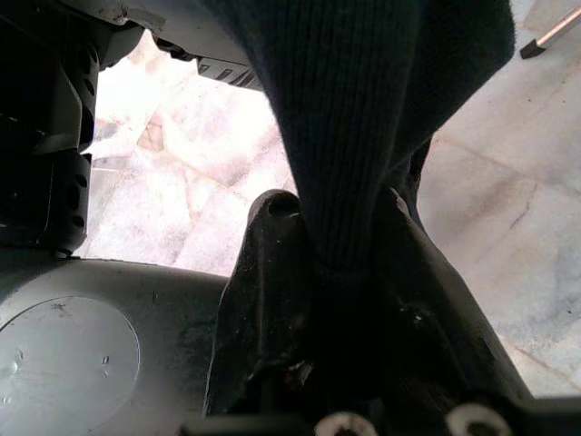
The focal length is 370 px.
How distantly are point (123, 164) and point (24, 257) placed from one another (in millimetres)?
867

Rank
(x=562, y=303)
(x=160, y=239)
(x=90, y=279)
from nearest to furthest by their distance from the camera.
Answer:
(x=90, y=279) → (x=562, y=303) → (x=160, y=239)

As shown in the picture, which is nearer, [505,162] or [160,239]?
[505,162]

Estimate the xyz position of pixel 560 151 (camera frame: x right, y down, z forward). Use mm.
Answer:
(497, -120, 683)

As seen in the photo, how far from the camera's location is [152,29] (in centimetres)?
24.3

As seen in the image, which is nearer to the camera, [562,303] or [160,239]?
[562,303]

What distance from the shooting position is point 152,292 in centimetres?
17.5

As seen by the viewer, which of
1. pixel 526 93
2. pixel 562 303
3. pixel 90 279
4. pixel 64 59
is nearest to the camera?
pixel 90 279

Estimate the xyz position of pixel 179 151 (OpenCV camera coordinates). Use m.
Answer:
(-0.285, -0.162, 0.926)

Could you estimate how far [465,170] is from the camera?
2.399 ft

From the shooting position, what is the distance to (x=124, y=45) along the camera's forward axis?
260 millimetres

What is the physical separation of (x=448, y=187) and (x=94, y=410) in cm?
71.4

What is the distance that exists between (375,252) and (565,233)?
29.25 inches

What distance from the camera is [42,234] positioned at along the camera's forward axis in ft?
0.596

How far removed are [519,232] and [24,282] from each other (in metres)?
0.732

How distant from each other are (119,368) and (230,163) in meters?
0.747

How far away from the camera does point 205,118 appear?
3.029 feet

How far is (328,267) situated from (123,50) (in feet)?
0.893

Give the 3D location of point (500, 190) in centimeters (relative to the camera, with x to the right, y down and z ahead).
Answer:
(39.5, -4.8, 69.9)

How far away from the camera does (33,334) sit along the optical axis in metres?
0.147

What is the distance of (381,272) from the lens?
60 millimetres

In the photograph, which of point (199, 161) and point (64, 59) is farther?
point (199, 161)

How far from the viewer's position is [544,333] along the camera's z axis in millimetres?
618
